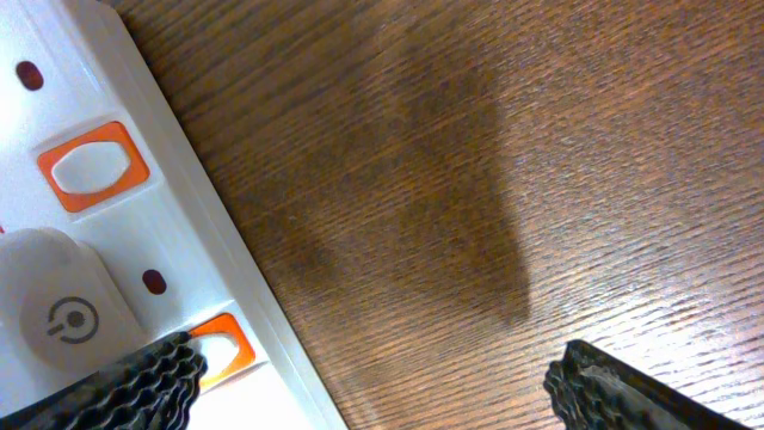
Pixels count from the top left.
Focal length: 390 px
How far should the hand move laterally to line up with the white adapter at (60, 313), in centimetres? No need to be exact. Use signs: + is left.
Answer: 6
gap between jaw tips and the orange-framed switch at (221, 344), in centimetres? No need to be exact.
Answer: 4
